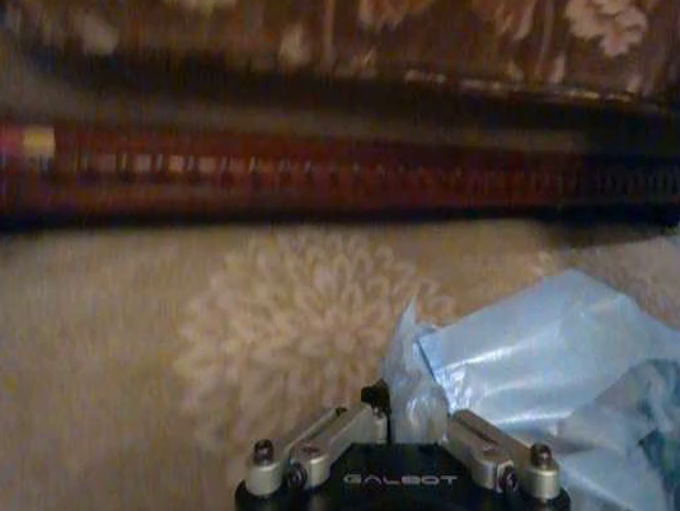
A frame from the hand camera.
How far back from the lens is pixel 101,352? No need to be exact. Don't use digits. Five hundred seventeen millimetres.
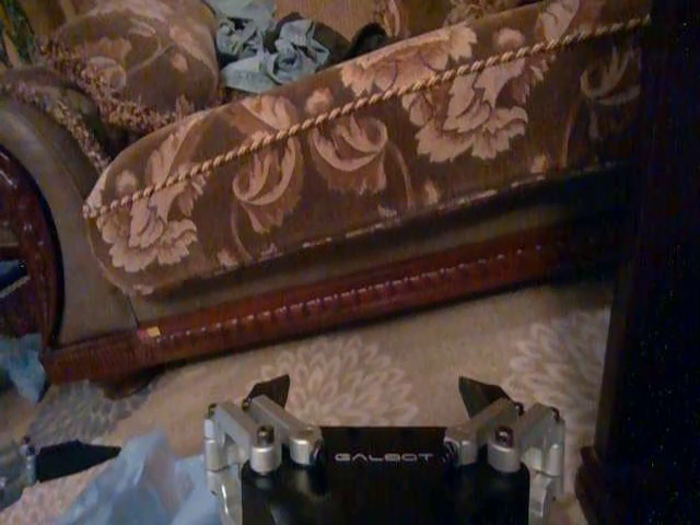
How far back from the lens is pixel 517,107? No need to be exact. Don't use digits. Five hundred eighty-six millimetres.
